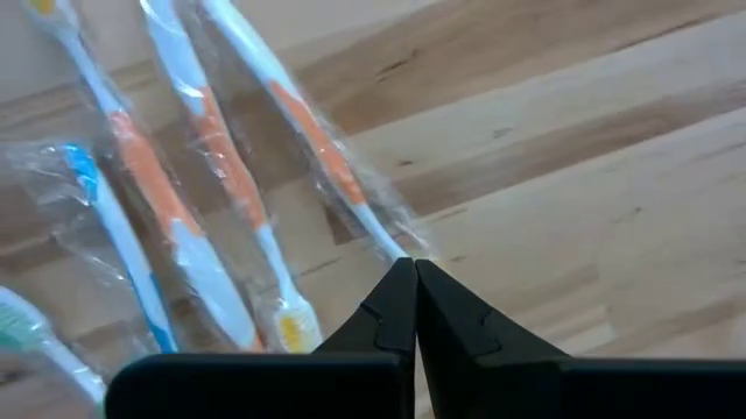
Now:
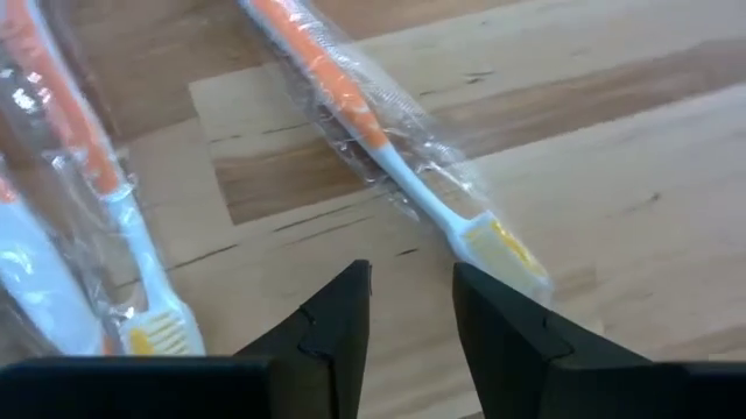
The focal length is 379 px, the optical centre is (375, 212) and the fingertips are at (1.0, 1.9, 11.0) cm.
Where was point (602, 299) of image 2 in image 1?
[603, 287]
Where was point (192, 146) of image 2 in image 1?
[306, 194]
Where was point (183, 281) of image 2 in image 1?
[305, 285]
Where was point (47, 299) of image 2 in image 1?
[222, 299]
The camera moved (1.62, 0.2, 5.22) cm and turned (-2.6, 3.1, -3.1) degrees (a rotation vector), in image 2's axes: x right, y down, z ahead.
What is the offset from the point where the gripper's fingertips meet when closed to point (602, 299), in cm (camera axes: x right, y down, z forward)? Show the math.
In image 1: (603, 287)
Lens distortion: small
With the camera's turn undone = (603, 287) rotated by (2.6, -3.1, 3.1) degrees = (570, 279)
Parallax in x = 570 - 602 = -32 px
Pixels from centre = 570 - 375 = 195 px
Depth = (focal length · move right - pixels from centre · move ahead) / parallax = (379 · 1.62 - 195 · 5.22) / (-32) = (613.98 - 1017.9) / (-32) = -403.92 / (-32) = 12.6 cm
Right of the camera = (x - centre x) · depth / focal length = (602 - 375) · 12.6 / 379 = 7.5 cm
Down from the camera = (y - centre y) · depth / focal length = (299 - 212) · 12.6 / 379 = 2.9 cm
From the fingertips = (right, down, depth) - fingertips = (7.5, 2.9, 12.6) - (1.0, 1.9, 11.0) = (6.5, 1.0, 1.6) cm
Between the fingers? no
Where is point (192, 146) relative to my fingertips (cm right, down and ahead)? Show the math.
In image 1: (306, 194)
Lens distortion: small
With the camera's turn undone = (306, 194) rotated by (2.6, -3.1, 3.1) degrees = (286, 172)
Parallax in x = 286 - 192 = 94 px
Pixels from centre = 286 - 375 = -89 px
Depth = (focal length · move right - pixels from centre · move ahead) / parallax = (379 · 1.62 - (-89) · 5.22) / 94 = (613.98 - (-464.58)) / 94 = 1078.56 / 94 = 11.5 cm
Right of the camera = (x - centre x) · depth / focal length = (192 - 375) · 11.5 / 379 = -5.6 cm
Down from the camera = (y - centre y) · depth / focal length = (146 - 212) · 11.5 / 379 = -2.0 cm
From the fingertips = (right, down, depth) - fingertips = (-5.6, -2.0, 11.5) - (1.0, 1.9, 11.0) = (-6.6, -3.9, 0.5) cm
Between the fingers? no
